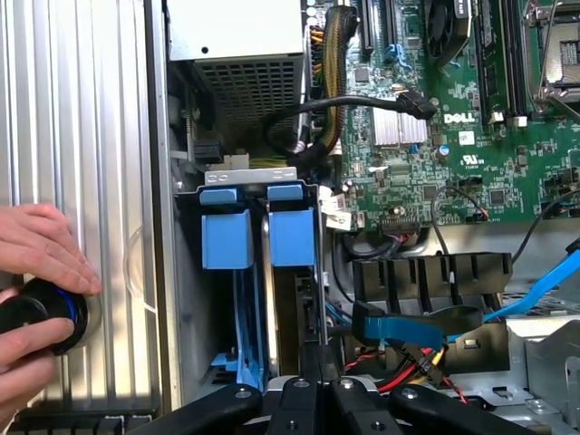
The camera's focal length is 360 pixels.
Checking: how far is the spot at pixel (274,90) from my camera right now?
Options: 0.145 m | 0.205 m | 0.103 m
0.205 m
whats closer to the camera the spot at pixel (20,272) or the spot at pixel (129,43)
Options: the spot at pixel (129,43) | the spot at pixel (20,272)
the spot at pixel (20,272)
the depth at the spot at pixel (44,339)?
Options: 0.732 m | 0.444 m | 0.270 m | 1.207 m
0.270 m
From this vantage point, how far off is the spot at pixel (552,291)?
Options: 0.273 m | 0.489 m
0.273 m
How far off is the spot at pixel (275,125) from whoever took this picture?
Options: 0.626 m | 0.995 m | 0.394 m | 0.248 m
0.248 m
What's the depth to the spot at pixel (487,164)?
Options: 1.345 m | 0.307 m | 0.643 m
0.307 m
